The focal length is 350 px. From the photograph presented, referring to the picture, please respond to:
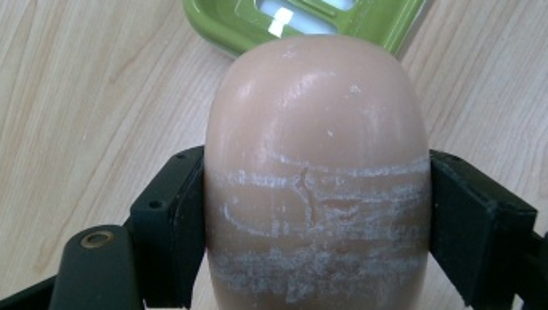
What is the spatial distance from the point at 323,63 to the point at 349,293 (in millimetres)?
47

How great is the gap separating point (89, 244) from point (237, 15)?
129 millimetres

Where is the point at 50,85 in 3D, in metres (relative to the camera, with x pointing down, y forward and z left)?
(-0.037, 0.191, 0.121)

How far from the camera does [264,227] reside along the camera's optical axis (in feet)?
0.23

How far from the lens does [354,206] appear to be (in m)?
0.07

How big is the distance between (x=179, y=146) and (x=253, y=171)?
12.5 cm

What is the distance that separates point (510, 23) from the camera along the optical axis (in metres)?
0.17

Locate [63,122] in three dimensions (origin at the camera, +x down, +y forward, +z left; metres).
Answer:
(-0.017, 0.191, 0.114)

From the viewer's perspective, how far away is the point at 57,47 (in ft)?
0.62

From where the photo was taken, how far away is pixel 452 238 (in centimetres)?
7.2

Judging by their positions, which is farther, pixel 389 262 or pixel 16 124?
pixel 16 124

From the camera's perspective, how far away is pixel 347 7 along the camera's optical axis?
0.526ft

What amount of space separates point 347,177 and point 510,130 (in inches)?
5.71

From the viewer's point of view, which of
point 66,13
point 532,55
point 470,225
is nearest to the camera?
point 470,225

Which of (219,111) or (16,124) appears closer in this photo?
(219,111)

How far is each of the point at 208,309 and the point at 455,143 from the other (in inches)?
6.12

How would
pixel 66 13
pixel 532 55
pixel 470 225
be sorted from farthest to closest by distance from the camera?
1. pixel 66 13
2. pixel 532 55
3. pixel 470 225

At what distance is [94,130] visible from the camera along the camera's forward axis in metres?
0.19

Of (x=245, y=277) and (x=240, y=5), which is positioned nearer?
(x=245, y=277)

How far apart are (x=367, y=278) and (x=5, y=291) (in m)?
0.22

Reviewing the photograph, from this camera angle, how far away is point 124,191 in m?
0.19

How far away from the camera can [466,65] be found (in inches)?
6.67

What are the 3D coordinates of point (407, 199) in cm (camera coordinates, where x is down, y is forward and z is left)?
(0.9, 7.1, -2.7)
